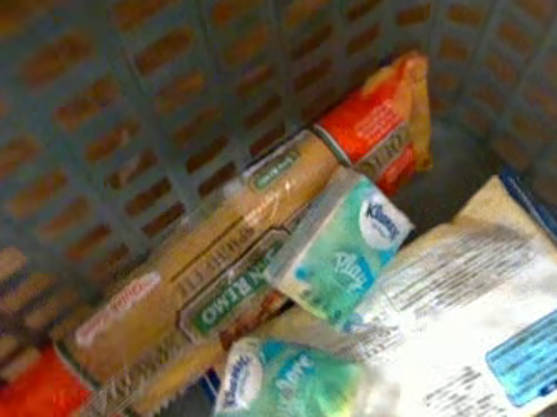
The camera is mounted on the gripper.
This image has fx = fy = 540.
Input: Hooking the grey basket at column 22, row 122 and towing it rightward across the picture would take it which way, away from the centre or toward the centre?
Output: toward the centre
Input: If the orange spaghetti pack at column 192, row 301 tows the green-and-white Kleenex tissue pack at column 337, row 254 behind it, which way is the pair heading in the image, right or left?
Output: left
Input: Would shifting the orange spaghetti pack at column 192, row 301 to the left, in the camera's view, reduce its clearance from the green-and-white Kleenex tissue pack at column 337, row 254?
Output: no
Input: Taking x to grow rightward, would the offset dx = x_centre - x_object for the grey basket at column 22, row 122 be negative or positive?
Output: positive
